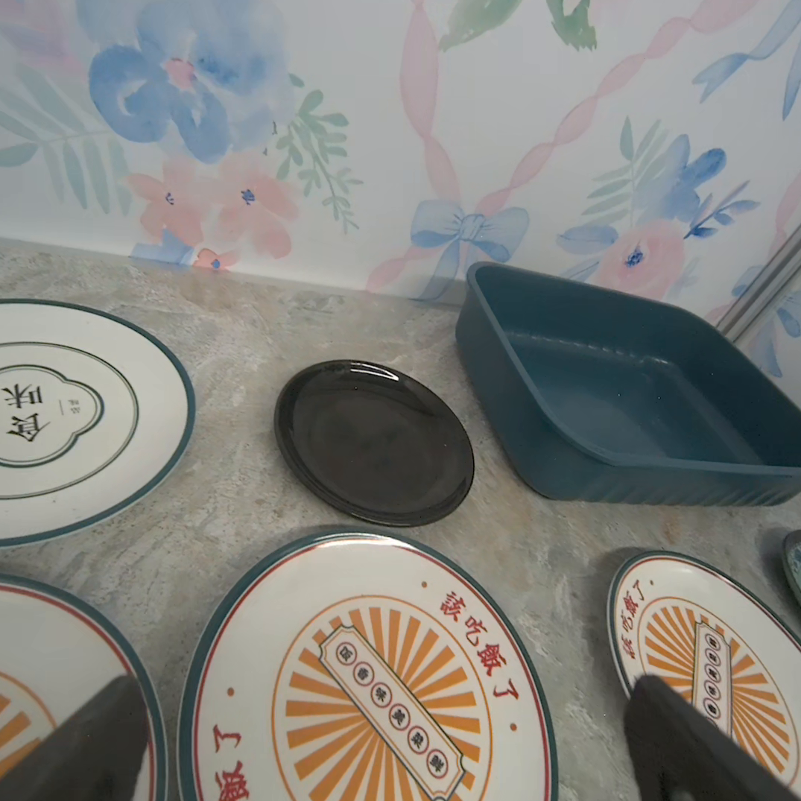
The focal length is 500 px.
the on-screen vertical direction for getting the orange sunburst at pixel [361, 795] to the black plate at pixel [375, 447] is up
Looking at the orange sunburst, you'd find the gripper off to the right in this shot.
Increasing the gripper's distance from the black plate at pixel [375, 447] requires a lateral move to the right.
